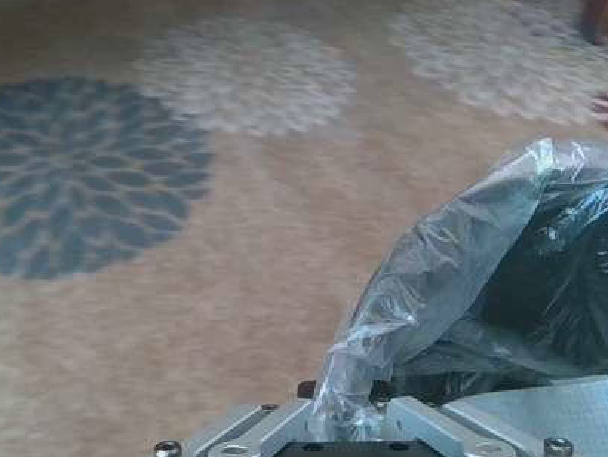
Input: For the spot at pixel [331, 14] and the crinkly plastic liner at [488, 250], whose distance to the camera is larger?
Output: The spot at pixel [331, 14].
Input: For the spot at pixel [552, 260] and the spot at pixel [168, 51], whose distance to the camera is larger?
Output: The spot at pixel [168, 51].
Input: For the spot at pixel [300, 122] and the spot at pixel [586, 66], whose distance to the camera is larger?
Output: The spot at pixel [586, 66].
